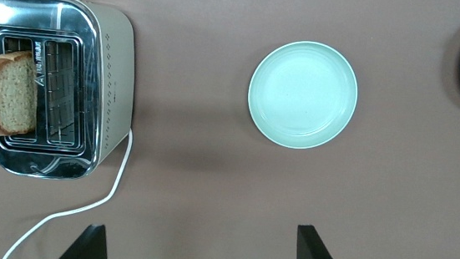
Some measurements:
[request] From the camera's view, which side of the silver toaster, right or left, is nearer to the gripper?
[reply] Right
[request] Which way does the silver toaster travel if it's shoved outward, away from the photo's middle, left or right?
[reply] Left
